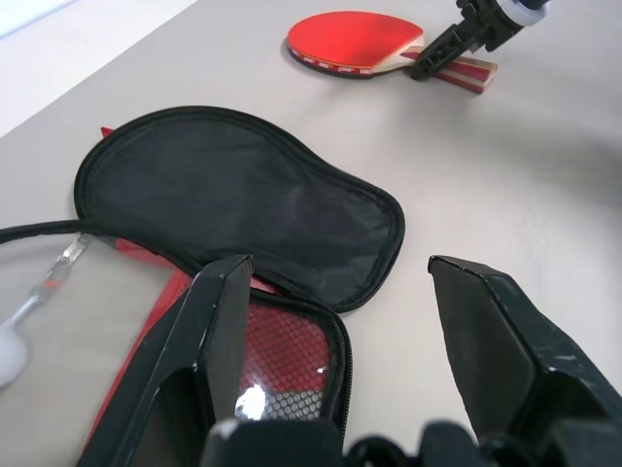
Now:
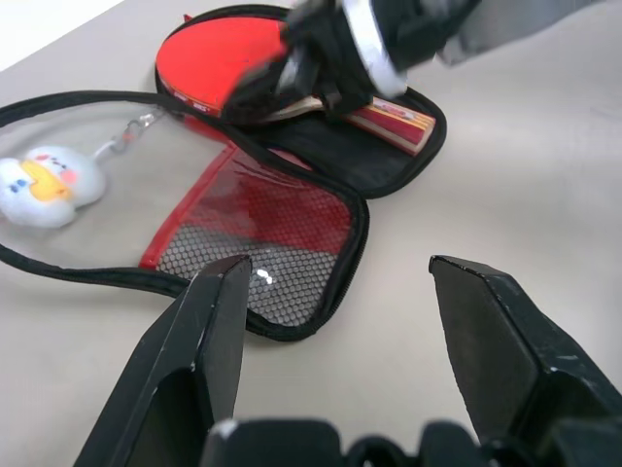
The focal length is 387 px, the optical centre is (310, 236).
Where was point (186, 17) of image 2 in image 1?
[105, 132]
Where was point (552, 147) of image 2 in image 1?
[508, 220]
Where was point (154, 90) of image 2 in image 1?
[74, 216]
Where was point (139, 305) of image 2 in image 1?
out of view
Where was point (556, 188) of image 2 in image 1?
[525, 264]
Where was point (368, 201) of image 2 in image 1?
[344, 319]
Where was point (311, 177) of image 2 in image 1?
[274, 301]
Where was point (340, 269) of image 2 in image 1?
[330, 413]
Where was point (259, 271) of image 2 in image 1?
hidden
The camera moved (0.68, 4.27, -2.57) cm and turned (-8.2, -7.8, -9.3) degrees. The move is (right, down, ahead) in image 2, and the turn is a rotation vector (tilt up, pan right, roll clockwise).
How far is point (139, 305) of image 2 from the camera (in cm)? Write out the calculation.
Same point in image 1: out of view, so can't triangulate
Depth by eye ≈ 21.9 cm
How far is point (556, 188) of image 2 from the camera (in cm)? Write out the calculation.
Same point in image 1: (525, 264)
Lens distortion: small
Corrected for the turn = (525, 264) rotated by (8.2, 7.8, 9.3) degrees = (594, 251)
Disparity in y = 251 - 188 = 63 px
Pixels from centre = 251 - 236 = 15 px
Depth = (focal length * move down - pixels from centre * move ahead) / disparity = (387 * 4.27 - 15 * (-2.57)) / 63 = (1652.49 - (-38.55)) / 63 = 1691.04 / 63 = 26.8 cm
